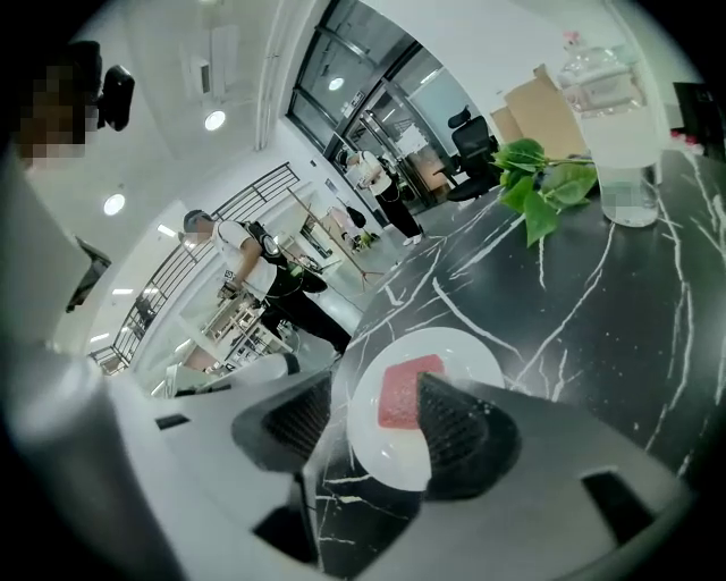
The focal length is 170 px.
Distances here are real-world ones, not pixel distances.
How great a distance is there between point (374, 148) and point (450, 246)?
12.804ft

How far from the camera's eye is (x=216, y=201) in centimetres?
319.6

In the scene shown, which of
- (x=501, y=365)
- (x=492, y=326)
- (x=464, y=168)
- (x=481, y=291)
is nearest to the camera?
(x=501, y=365)

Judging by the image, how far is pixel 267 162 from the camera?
3.667 meters

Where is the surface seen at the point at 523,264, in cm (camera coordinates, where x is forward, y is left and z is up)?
(15.7, -18.1, 2.7)

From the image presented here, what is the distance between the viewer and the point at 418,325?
0.215m

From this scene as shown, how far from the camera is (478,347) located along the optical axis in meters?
0.127

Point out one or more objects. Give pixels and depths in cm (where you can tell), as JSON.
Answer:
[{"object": "plate", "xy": [390, 454]}, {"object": "meat", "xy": [403, 390], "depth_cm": 14.0}]

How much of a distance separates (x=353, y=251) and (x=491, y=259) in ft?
13.610

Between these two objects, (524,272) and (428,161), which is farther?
(428,161)

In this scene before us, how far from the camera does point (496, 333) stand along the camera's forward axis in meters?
0.133

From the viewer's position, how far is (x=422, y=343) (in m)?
0.176

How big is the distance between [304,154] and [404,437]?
5160 mm

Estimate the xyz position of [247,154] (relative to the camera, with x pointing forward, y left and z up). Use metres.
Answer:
(3.394, 3.263, 3.652)

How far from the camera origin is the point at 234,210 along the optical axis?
349.2cm

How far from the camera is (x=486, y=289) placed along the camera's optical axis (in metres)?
0.176

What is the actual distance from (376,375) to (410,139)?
372.1cm

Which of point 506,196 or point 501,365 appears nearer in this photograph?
point 501,365
